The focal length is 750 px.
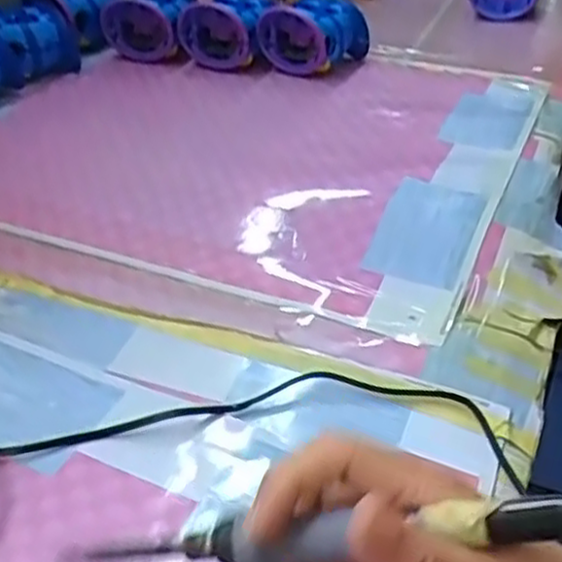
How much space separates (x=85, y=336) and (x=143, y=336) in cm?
3.9

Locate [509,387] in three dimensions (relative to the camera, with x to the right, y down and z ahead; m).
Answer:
(0.142, 0.066, 0.462)

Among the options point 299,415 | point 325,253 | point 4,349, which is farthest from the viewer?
point 325,253

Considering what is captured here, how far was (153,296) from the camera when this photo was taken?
53.5cm

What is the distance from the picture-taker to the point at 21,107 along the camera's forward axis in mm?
742

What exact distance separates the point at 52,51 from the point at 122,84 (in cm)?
7.6

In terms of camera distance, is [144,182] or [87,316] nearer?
[87,316]

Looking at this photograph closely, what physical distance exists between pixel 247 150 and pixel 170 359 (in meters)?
0.235

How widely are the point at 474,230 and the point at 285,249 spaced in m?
0.138

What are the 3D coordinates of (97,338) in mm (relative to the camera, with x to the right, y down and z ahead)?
(-121, 38, 496)

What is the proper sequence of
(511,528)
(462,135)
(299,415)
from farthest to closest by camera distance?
(462,135) → (299,415) → (511,528)

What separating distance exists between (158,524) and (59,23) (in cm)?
56.6

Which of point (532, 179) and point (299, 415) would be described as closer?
point (299, 415)

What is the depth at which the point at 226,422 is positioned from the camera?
17.22 inches

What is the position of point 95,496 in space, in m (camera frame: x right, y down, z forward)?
(-0.100, 0.117, 0.405)

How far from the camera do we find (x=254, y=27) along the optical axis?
0.762 meters

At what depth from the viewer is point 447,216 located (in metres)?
0.570

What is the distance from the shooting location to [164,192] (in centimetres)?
61.2

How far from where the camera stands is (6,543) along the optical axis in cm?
38.2

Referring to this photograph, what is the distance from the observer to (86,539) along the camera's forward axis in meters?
0.385

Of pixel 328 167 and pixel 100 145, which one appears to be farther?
pixel 100 145

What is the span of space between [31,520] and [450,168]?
0.411m

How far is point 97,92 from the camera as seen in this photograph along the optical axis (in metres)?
0.764
